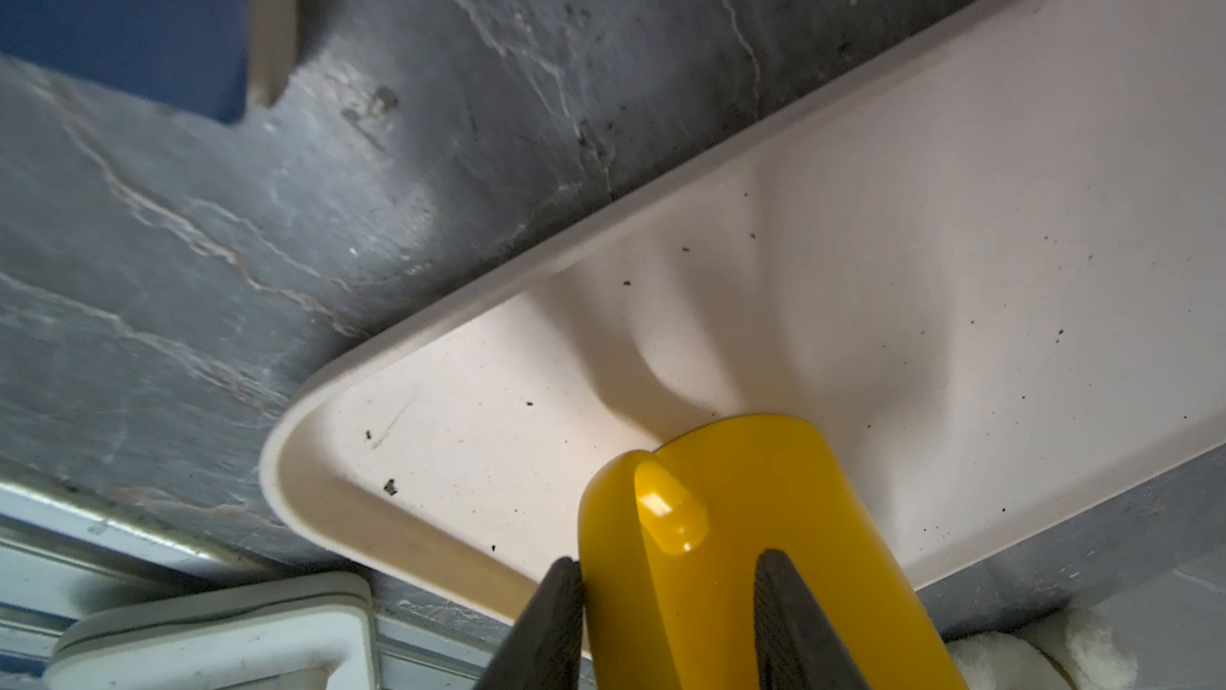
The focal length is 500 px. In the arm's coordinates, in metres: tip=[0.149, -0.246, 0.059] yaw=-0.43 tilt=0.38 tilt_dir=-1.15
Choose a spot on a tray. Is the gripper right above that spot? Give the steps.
Tray: at (1033, 260)
Spot straight below the gripper: (619, 403)
Error right in the image ~ 0.118 m
Error up in the image ~ 0.018 m
Image right, in the arm's axes = (cos(yaw), sin(yaw)) = (cos(-0.43), sin(-0.43)) = (0.909, -0.417)
Image up, in the arm's axes = (-sin(yaw), cos(yaw)) = (0.417, 0.909)
Move = error right * image right + error up * image up = 0.118 * (0.909, -0.417) + 0.018 * (0.417, 0.909) = (0.115, -0.033) m
Goal = tip + move = (0.149, -0.246) + (0.115, -0.033) = (0.264, -0.279) m
Distance to move = sqrt(0.115**2 + (-0.033)**2) = 0.120 m
Lined up (within 0.02 m)? 0.120 >= 0.02, so no
